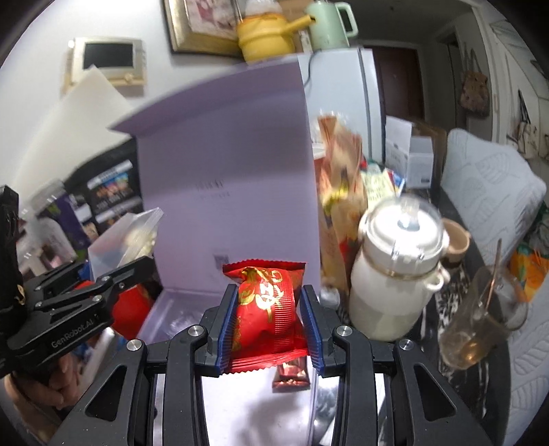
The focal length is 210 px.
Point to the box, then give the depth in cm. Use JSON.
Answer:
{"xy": [164, 309], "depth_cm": 26.9}

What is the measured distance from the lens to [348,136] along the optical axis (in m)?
0.157

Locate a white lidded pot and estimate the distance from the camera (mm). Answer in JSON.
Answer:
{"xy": [397, 274], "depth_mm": 152}

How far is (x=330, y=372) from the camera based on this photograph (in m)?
0.063

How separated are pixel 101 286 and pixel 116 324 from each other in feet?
0.490

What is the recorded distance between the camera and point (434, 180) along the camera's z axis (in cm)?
53.2

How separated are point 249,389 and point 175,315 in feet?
0.483

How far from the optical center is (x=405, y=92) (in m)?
2.278

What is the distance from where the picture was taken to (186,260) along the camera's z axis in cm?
25.4

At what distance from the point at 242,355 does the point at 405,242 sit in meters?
0.141

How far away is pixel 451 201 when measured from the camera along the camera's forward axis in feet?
1.409

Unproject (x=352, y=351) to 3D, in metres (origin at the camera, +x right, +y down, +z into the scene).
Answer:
(0.029, 0.042, 0.063)

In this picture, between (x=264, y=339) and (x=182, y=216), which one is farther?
(x=182, y=216)

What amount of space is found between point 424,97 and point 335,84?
10.117ft

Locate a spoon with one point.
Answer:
[491,286]

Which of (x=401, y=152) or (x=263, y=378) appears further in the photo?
(x=401, y=152)

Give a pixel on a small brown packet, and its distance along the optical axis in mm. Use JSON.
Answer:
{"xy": [291, 374], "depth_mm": 197}

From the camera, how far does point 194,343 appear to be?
0.068 m

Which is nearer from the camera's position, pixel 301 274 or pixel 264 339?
pixel 264 339

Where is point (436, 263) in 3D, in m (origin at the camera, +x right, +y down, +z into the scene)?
(0.151, 0.027, 0.146)

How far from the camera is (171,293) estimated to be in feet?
0.905
